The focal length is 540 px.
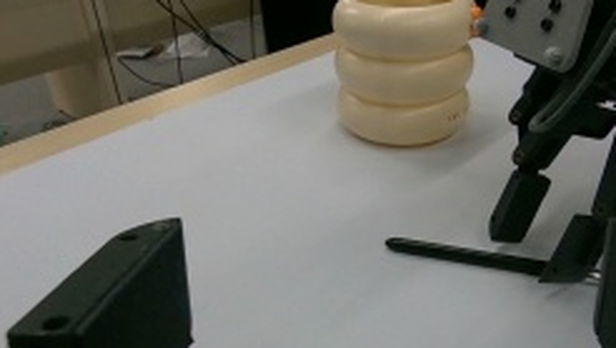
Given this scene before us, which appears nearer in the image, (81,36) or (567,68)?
(567,68)

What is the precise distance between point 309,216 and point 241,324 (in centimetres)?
9.2

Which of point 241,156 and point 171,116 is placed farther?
point 171,116

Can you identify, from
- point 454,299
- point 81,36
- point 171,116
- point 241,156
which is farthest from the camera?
point 81,36

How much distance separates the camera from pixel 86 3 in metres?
1.570

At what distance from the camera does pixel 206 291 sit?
0.273m

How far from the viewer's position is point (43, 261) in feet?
1.000

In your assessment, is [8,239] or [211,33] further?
[211,33]

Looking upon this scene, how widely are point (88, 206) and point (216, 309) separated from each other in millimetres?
137

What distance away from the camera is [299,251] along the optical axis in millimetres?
296

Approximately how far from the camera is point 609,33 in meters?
0.200

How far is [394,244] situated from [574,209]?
0.117m

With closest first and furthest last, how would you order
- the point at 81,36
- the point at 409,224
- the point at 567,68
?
the point at 567,68, the point at 409,224, the point at 81,36

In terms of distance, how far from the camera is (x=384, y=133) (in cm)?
38.1

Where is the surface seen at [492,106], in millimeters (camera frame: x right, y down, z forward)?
(153, -56, 444)

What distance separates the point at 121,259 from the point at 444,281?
213mm

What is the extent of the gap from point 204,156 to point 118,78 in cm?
145.1

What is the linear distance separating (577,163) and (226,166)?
241 millimetres

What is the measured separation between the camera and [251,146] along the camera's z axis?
409 mm

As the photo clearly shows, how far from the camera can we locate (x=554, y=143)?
10.23 inches

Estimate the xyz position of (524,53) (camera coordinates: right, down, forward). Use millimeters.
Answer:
(88, -49, 217)

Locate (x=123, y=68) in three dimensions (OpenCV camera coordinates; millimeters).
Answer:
(-617, -352, 1904)

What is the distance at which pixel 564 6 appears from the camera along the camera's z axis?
201 mm
